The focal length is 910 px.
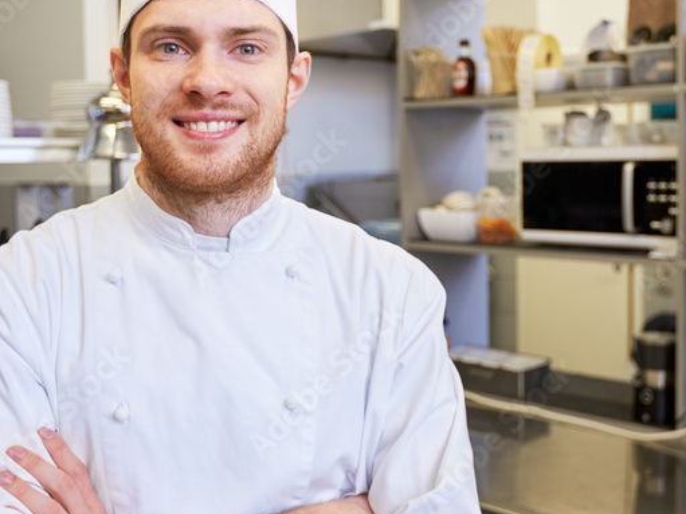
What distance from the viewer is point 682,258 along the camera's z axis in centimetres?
213

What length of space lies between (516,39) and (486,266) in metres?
0.82

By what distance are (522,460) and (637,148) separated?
0.82 m

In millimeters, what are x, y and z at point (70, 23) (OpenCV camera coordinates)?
(-1040, -895, 3492)

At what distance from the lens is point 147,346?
4.10 feet

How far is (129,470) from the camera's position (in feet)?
4.01

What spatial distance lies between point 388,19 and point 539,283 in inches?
82.1

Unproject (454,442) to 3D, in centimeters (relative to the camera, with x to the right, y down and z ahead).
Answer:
(16, 26, 127)

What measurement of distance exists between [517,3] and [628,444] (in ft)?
8.39

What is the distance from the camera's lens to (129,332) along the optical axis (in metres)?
1.25

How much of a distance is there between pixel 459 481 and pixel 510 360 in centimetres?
152

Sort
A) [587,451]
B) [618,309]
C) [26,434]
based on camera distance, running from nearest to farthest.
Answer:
[26,434], [587,451], [618,309]

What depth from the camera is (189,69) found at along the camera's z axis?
46.3 inches

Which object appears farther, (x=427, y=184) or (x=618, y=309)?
(x=618, y=309)

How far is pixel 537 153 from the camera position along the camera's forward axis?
2.48m

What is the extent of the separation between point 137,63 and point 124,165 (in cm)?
109

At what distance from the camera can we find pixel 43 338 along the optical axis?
1.22 metres

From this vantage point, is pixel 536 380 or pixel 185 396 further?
pixel 536 380

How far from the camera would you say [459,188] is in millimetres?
2935

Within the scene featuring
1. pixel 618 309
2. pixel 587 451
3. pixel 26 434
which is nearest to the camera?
pixel 26 434

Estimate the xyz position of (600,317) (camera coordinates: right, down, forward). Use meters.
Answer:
(1.32, 0.31, 4.61)

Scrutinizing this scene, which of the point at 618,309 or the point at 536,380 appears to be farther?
the point at 618,309

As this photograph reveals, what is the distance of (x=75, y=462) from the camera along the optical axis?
118 cm
